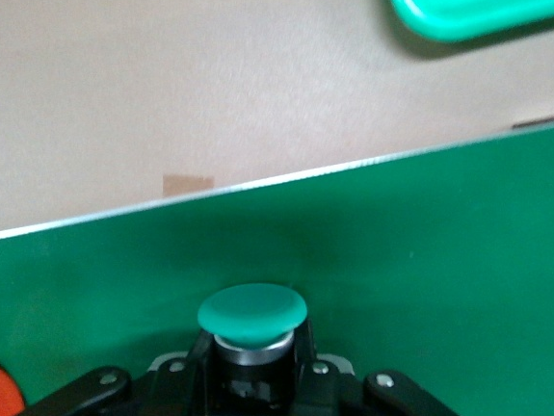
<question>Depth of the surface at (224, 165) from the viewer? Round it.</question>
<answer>21 centimeters</answer>
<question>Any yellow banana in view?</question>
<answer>no</answer>
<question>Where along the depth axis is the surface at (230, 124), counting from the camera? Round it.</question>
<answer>21 centimeters</answer>
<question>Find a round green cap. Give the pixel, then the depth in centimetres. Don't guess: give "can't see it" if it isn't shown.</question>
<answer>(251, 316), 13 centimeters</answer>
